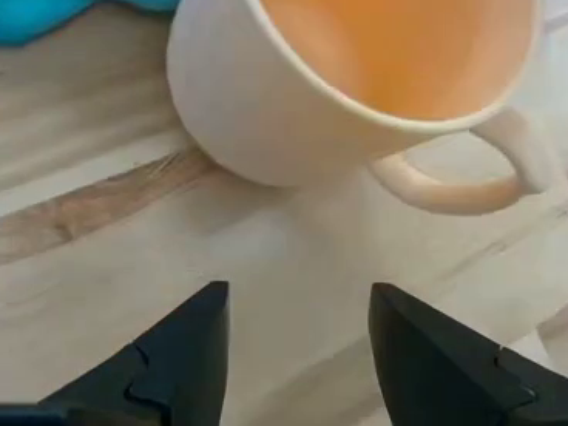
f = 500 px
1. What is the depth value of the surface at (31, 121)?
About 163 millimetres from the camera.
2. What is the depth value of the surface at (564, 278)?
About 256 millimetres from the camera.
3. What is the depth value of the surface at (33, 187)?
About 161 millimetres from the camera.
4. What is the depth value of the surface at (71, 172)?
About 166 millimetres from the camera.
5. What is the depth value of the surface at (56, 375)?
About 157 millimetres from the camera.
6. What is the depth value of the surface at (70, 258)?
About 163 millimetres from the camera.
